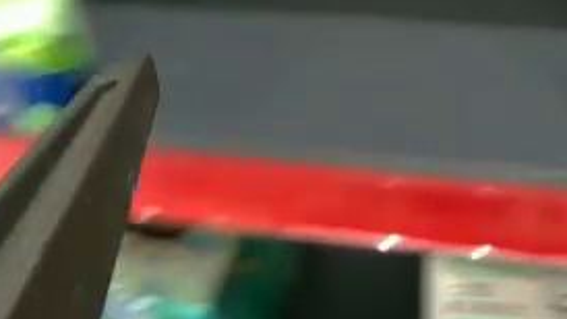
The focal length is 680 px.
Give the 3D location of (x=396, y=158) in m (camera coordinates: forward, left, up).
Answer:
(0.335, -0.056, 0.000)

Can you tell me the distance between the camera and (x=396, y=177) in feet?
1.10

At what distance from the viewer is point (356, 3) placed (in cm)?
44.6

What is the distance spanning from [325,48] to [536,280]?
1.057 feet

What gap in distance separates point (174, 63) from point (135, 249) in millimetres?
196

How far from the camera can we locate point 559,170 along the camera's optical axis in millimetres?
320

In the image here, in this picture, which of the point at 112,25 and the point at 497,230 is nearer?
the point at 497,230

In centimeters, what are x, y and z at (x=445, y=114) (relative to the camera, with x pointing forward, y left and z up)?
(35.9, -8.7, 2.4)

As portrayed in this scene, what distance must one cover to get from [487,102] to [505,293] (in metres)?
0.28

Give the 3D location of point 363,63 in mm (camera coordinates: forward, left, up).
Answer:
(399, -47, 57)

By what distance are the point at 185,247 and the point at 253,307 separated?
0.10 m

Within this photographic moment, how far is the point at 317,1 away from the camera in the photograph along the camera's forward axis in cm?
45.2

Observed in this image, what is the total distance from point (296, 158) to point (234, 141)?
0.112 ft

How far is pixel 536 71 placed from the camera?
0.38 m

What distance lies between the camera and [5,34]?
0.33 m

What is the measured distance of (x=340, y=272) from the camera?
0.73 meters

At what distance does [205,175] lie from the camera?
0.36 m

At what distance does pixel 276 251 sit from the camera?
65.8cm

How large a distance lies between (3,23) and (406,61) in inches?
8.39
